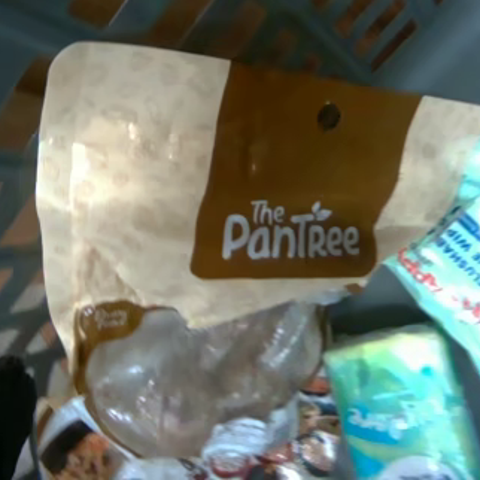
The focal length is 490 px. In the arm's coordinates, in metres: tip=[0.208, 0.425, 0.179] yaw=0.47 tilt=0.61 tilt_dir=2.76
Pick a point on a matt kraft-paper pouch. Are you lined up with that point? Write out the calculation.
Matt kraft-paper pouch: pixel (133, 182)
Where the gripper would land if lowered vertically: (385, 278)
Error right in the picture ~ -0.046 m
Error up in the picture ~ 0.041 m
Picture right, in the arm's axes = (cos(yaw), sin(yaw)) = (cos(0.47), sin(0.47)) = (0.892, 0.453)
Picture up, in the arm's axes = (-sin(yaw), cos(yaw)) = (-0.453, 0.892)
Move = error right * picture right + error up * picture up = -0.046 * (0.892, 0.453) + 0.041 * (-0.453, 0.892) = (-0.060, 0.016) m
Goal = tip + move = (0.208, 0.425) + (-0.060, 0.016) = (0.148, 0.441) m
Distance to move = sqrt((-0.060)**2 + 0.016**2) = 0.062 m
Lined up (within 0.02 m)? 0.062 >= 0.02, so no
